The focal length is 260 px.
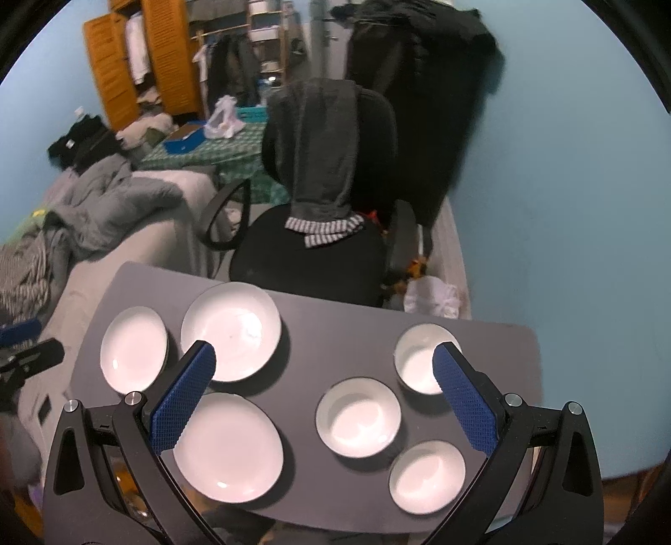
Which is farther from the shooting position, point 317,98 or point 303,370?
point 317,98

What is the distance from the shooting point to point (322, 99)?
2.057ft

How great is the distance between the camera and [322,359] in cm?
37.5

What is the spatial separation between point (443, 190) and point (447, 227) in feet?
0.534

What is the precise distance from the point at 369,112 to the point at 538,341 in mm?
717

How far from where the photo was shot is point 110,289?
1.417 feet

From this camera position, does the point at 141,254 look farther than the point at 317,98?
Yes

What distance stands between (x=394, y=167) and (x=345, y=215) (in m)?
0.222

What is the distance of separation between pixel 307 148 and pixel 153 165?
138.5 centimetres

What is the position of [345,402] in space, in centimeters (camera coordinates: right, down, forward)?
(2.5, 17.9, 32.0)

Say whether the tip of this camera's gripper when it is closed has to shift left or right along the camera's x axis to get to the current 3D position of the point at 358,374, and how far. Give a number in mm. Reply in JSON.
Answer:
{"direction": "right", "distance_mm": 46}

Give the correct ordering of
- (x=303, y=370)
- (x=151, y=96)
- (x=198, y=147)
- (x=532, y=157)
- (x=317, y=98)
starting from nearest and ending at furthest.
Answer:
(x=303, y=370)
(x=532, y=157)
(x=317, y=98)
(x=198, y=147)
(x=151, y=96)

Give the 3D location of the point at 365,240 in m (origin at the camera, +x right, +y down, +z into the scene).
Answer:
(0.120, -0.097, 0.801)

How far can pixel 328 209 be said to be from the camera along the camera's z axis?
833 millimetres

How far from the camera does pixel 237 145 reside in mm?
1385

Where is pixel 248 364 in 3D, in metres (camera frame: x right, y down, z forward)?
(-0.118, 0.140, 0.357)

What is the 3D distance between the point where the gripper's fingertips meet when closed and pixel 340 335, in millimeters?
276

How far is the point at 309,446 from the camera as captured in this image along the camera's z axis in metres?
0.299

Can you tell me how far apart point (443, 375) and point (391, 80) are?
91.4 centimetres

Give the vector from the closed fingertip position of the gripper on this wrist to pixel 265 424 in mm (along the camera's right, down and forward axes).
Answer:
(-83, 169, 168)

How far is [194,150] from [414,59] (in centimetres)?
140.1

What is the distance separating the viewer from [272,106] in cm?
64.1

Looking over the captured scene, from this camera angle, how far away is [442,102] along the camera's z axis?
0.691 meters

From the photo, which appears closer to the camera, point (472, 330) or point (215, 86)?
point (472, 330)

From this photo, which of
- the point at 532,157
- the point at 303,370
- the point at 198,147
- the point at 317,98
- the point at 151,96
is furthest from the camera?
the point at 151,96

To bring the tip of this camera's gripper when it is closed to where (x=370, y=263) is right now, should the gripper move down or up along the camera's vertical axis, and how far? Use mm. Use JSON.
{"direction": "up", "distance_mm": 61}

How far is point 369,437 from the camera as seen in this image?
300 mm
